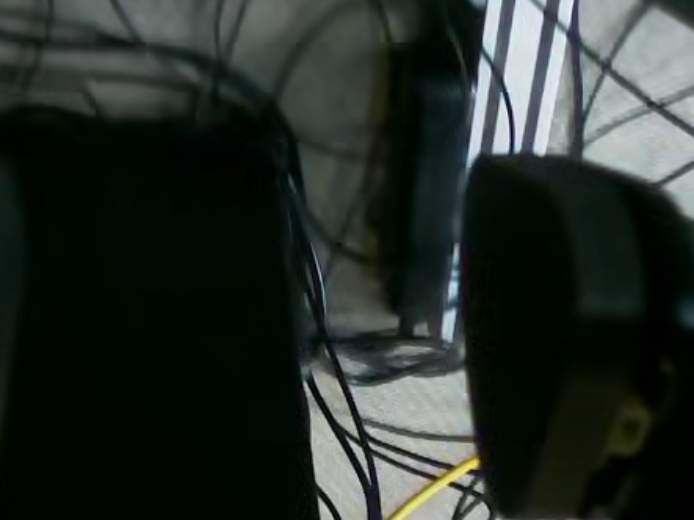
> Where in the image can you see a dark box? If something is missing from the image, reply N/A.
121,444
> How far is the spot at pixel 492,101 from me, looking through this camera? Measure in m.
roughly 0.660 m
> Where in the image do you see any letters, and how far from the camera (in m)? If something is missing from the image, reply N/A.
N/A
